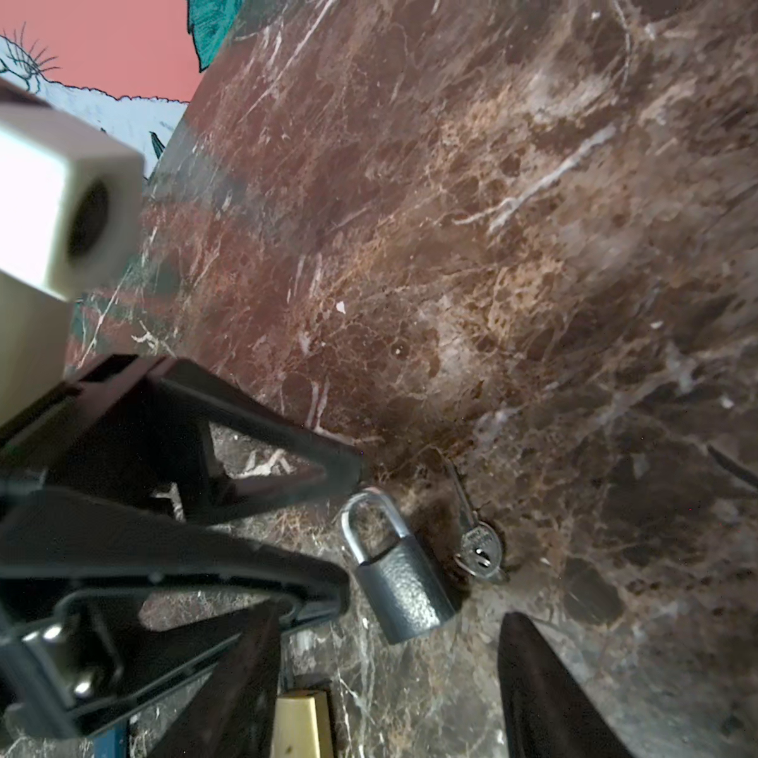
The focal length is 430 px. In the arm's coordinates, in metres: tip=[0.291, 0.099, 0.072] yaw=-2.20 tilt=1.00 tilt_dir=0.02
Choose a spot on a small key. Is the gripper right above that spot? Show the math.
Small key: at (480, 559)
Going straight down, the gripper lands at: (509, 599)
Gap right in the image ≈ -0.009 m
Gap up in the image ≈ 0.011 m
Image right, in the arm's axes = (cos(yaw), sin(yaw)) = (cos(-2.20), sin(-2.20)) = (-0.589, -0.808)
Image up, in the arm's axes = (-sin(yaw), cos(yaw)) = (0.808, -0.589)
Move = gap right × image right + gap up × image up = -0.009 × (-0.589, -0.808) + 0.011 × (0.808, -0.589) = (0.014, 0.001) m
Target = tip + move = (0.291, 0.099) + (0.014, 0.001) = (0.305, 0.100) m
Length of the move = √(0.014² + 0.001²) = 0.014 m
Lined up (within 0.02 m)? 0.014 < 0.02, so yes
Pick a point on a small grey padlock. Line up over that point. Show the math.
Small grey padlock: at (412, 598)
Going straight down, the gripper lands at: (509, 599)
Gap right in the image ≈ -0.027 m
Gap up in the image ≈ -0.001 m
Image right, in the arm's axes = (cos(yaw), sin(yaw)) = (cos(-2.20), sin(-2.20)) = (-0.589, -0.808)
Image up, in the arm's axes = (-sin(yaw), cos(yaw)) = (0.808, -0.589)
Move = gap right × image right + gap up × image up = -0.027 × (-0.589, -0.808) + (-0.001) × (0.808, -0.589) = (0.015, 0.022) m
Target = tip + move = (0.291, 0.099) + (0.015, 0.022) = (0.306, 0.121) m
Length of the move = √(0.015² + 0.022²) = 0.027 m
Lined up to begin with (within 0.02 m)? 0.027 ≥ 0.02, so no
